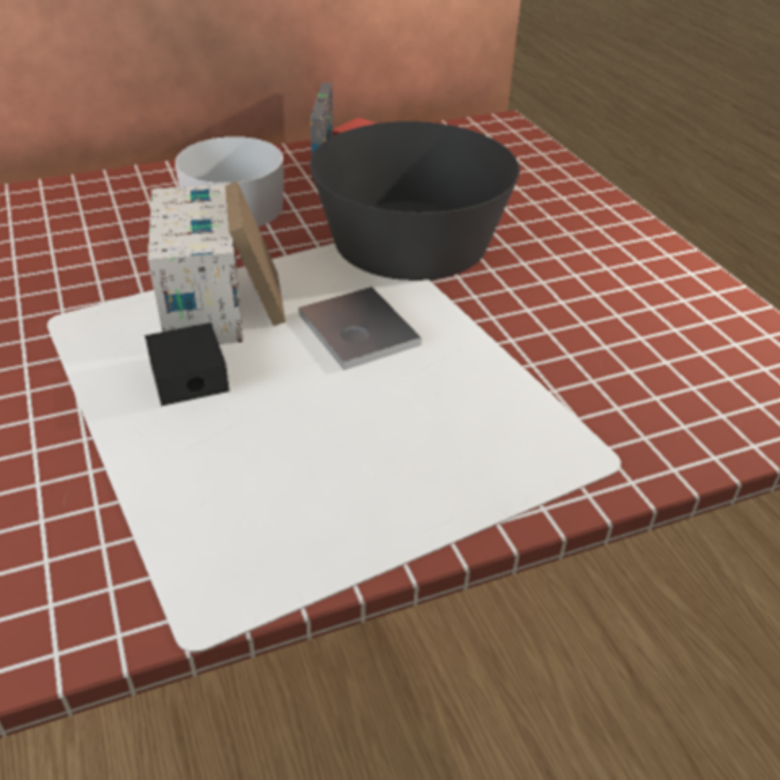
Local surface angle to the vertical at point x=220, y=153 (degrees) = 1 degree
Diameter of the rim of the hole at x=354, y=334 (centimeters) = 3cm
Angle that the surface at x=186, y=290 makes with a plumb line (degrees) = 0 degrees
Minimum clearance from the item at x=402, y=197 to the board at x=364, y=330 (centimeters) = 3cm
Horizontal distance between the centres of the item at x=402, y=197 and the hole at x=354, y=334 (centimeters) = 22cm
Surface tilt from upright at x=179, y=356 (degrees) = 90 degrees
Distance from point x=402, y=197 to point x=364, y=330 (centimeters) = 29cm
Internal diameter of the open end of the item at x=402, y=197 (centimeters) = 23cm
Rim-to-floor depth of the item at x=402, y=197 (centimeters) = 9cm
